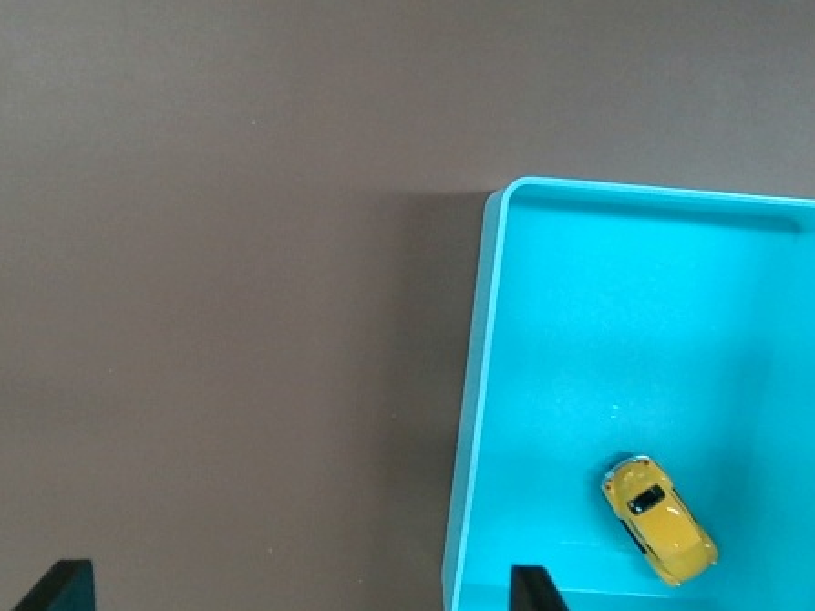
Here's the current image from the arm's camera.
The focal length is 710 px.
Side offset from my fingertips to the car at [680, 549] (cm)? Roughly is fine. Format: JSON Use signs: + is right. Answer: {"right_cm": 24}
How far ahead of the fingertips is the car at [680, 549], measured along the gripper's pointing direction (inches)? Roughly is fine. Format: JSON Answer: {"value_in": 12}
